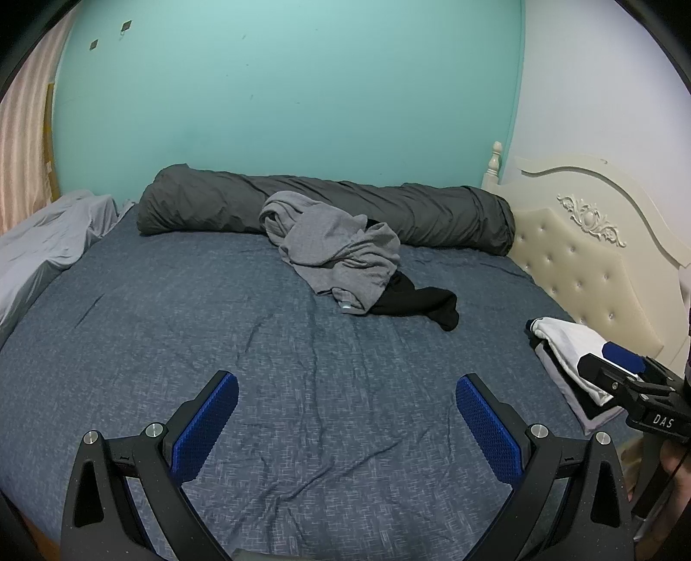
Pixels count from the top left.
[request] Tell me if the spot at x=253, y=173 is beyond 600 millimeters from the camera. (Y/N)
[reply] Y
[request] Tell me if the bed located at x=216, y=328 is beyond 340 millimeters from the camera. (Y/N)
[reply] Y
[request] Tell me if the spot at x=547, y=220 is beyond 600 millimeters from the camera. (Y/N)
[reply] Y
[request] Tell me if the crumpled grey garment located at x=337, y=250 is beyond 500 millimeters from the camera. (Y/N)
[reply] Y
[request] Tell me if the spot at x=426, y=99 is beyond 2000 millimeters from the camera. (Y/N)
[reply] N
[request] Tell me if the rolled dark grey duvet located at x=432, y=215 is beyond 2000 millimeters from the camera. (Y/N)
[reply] N
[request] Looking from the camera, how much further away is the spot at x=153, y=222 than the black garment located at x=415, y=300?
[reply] About 119 millimeters.
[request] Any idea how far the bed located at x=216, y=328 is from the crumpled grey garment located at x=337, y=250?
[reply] Roughly 417 millimeters.
